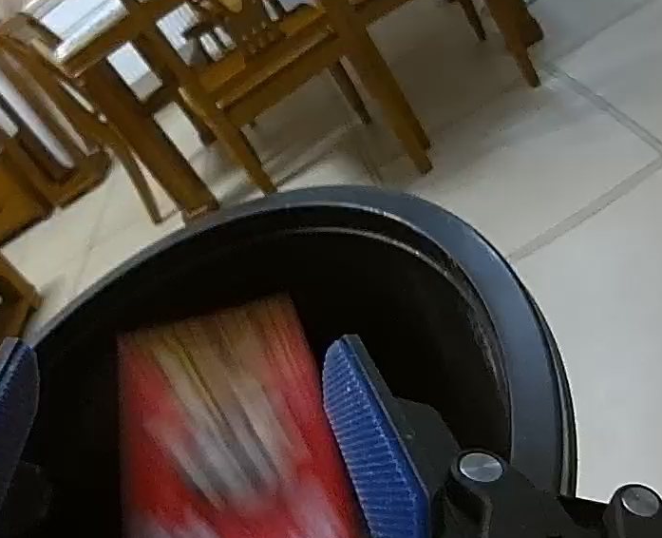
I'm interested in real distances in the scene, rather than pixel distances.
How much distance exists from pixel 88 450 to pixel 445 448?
9.45 inches

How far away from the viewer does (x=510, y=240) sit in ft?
3.979

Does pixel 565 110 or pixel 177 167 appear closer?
pixel 565 110

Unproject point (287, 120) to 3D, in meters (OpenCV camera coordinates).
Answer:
(-0.161, -0.577, 2.244)

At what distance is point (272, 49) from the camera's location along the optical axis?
131.4 cm

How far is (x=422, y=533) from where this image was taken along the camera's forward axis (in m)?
0.074

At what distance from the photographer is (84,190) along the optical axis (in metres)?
2.999

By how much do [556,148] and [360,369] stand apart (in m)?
1.372

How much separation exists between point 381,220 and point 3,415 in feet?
0.503

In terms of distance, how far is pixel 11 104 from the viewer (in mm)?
2927

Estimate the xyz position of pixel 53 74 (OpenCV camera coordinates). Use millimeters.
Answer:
(-945, -678, 1796)

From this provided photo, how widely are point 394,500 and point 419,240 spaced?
0.126 meters

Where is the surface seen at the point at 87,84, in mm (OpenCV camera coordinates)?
(-737, -573, 1639)

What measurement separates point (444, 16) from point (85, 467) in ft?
7.516

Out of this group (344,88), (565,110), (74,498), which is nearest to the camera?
(74,498)

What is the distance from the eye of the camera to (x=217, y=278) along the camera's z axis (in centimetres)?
25.7

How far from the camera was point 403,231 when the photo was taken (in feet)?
0.676

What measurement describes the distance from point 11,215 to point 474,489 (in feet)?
11.226

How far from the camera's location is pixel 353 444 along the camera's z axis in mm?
105

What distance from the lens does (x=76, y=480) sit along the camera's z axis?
271mm

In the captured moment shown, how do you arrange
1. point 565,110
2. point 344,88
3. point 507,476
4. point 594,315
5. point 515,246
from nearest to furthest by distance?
1. point 507,476
2. point 594,315
3. point 515,246
4. point 565,110
5. point 344,88

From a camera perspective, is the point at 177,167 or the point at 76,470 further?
the point at 177,167

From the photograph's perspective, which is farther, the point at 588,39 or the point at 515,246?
the point at 588,39
